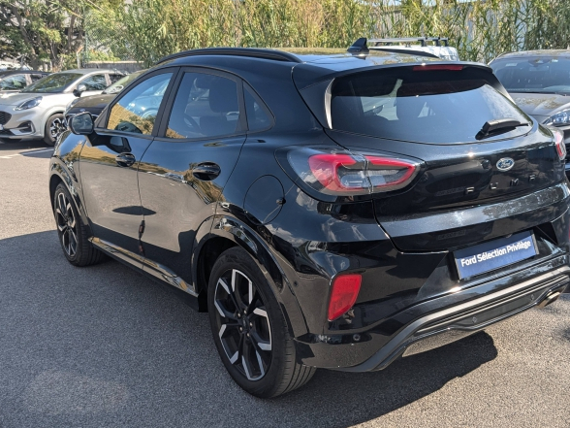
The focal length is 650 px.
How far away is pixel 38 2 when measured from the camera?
2830cm

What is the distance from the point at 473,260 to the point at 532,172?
643 mm

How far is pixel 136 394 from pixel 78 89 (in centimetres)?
1259

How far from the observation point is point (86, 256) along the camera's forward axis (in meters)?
5.48

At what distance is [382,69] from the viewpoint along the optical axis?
10.7ft

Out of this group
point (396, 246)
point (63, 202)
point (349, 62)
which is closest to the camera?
point (396, 246)

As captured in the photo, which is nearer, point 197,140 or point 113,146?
point 197,140

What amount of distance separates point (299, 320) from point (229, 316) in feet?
2.17

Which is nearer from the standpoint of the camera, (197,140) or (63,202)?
(197,140)

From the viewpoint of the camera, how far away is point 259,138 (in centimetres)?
326

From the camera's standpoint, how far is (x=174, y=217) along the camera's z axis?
380 cm

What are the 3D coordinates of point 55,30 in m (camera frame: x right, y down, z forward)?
(-9.83, -7.87, 28.88)

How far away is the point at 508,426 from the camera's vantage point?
2.95m

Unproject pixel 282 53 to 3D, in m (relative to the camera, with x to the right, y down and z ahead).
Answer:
(-0.01, -0.88, 3.61)

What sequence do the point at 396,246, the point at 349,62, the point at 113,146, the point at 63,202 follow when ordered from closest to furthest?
the point at 396,246 → the point at 349,62 → the point at 113,146 → the point at 63,202

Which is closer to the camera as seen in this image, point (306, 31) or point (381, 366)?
point (381, 366)

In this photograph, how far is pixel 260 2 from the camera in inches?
504

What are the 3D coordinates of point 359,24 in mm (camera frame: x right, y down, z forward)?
(1394, -3541, 12268)

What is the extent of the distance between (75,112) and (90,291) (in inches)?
348

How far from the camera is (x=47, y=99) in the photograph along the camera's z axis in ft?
47.5

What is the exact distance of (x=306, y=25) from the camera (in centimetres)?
1255

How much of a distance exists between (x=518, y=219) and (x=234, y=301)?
4.89ft

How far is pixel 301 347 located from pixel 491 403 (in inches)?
40.1
